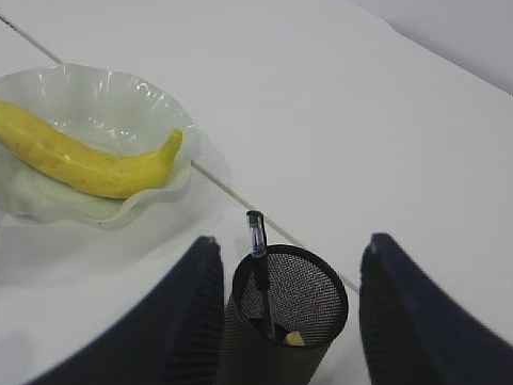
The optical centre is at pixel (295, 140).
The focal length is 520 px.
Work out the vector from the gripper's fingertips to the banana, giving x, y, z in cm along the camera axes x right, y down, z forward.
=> (-18.6, 0.6, 37.2)
